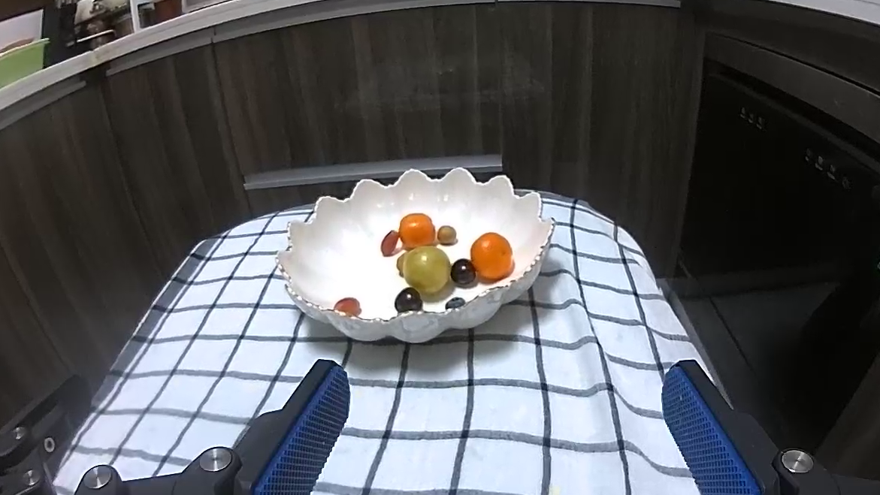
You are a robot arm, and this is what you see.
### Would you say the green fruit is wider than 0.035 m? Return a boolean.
True

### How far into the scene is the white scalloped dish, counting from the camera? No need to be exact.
0.51 m

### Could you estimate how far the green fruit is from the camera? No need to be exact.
0.44 m

